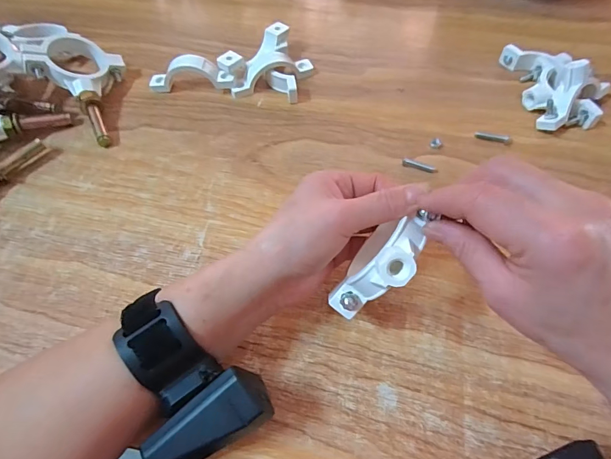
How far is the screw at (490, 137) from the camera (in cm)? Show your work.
Edge pixels: (474, 135), (511, 141)
Actual size: about 3.5 cm
Size in pixels = sqrt((511 - 474)^2 + (141 - 135)^2) = 37 px
Focal length: about 400 px
Depth = focal length * actual size / size in pixels = 400 * 3.5 / 37 = 37.8 cm
